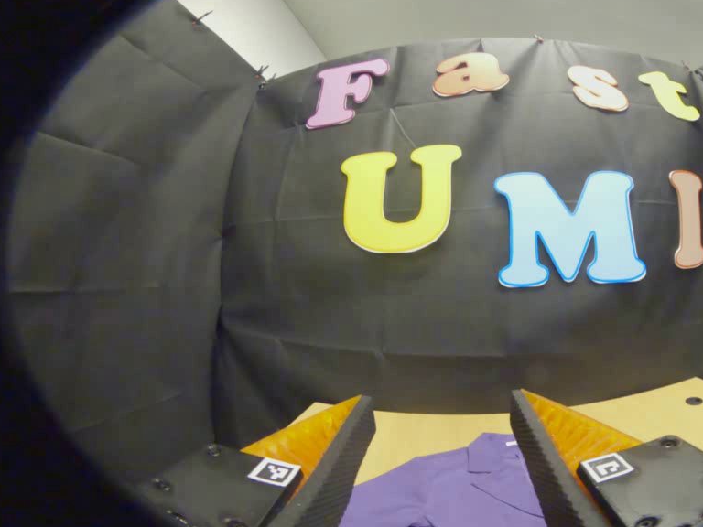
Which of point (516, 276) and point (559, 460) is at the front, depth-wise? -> point (559, 460)
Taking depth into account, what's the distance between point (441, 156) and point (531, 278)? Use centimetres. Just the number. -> 42.4
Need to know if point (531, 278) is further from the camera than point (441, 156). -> no
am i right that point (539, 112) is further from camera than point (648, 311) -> yes
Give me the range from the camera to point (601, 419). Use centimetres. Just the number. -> 36.5
